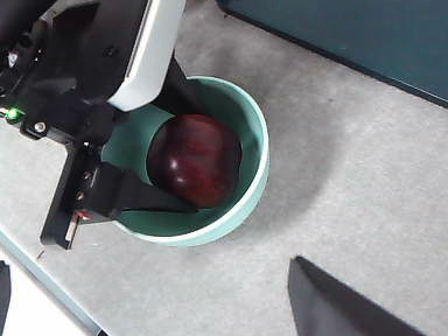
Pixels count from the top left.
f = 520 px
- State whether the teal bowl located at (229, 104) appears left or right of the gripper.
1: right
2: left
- 1
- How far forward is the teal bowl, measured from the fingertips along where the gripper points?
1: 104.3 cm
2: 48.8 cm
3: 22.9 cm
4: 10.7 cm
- 3
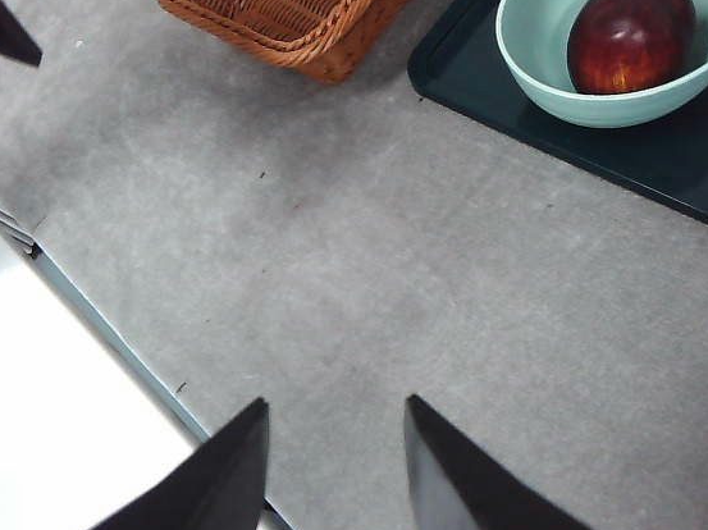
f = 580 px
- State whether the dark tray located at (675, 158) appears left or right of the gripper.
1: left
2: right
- 2
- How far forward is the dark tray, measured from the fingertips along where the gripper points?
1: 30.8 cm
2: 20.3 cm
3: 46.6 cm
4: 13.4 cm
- 2
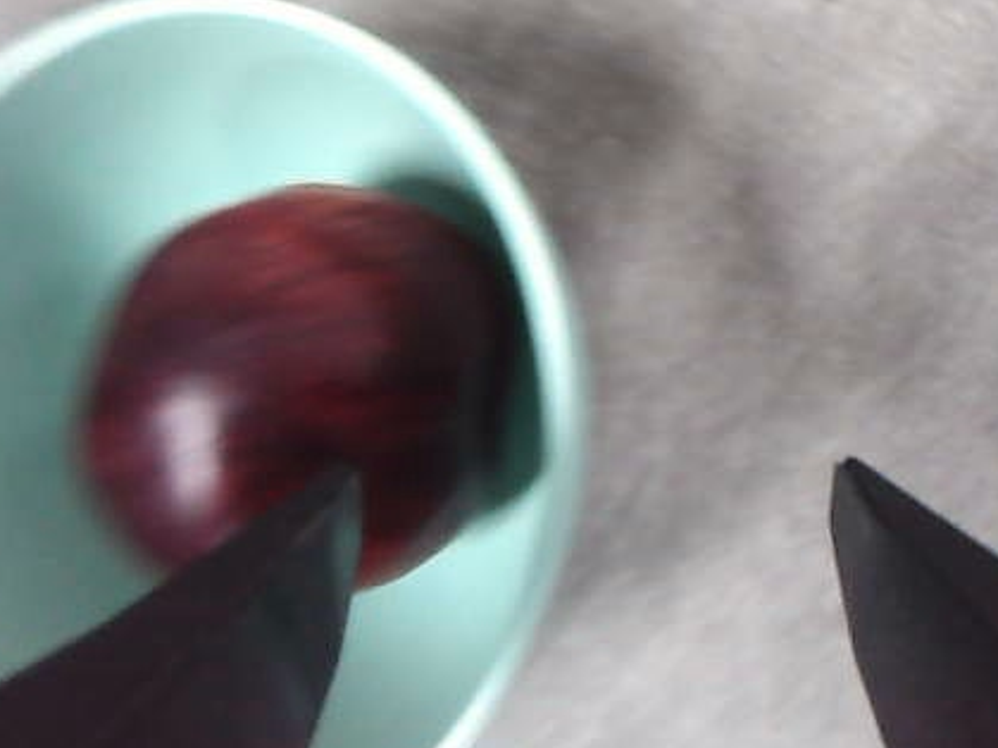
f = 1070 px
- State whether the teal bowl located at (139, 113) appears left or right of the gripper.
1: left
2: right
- 1
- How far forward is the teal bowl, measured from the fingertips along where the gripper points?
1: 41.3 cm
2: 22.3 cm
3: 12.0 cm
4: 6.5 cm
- 4
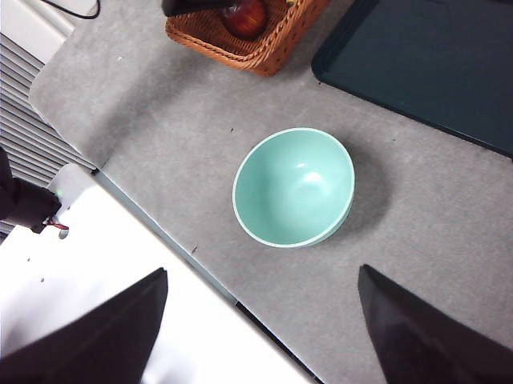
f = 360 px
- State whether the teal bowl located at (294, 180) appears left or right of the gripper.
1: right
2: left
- 1
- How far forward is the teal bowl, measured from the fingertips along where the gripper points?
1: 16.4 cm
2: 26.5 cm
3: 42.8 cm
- 2
